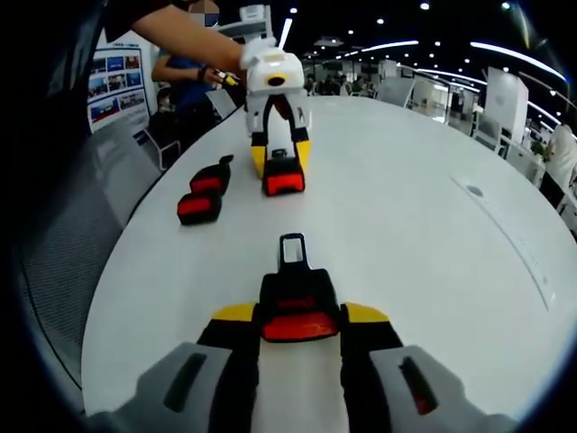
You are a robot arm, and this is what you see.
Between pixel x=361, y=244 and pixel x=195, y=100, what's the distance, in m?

Approximately 1.196 meters.

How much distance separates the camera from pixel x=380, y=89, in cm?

Roughly 131.0 centimeters.

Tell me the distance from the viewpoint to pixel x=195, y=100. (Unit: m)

About 0.849 meters.

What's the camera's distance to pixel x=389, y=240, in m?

It's roughly 0.175 meters from the lens.

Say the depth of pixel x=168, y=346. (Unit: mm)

It's roughly 103 millimeters from the lens.

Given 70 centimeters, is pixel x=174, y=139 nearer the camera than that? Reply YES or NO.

NO

